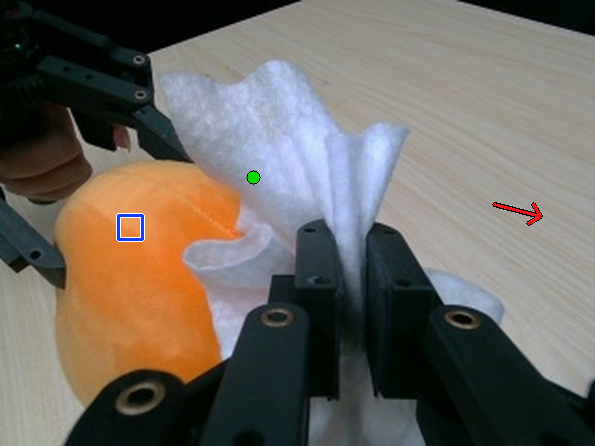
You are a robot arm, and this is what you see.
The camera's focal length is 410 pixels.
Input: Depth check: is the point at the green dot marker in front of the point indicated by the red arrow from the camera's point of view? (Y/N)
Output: Y
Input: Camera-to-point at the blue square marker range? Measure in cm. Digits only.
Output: 11.0
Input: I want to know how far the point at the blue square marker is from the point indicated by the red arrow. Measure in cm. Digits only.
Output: 24.1
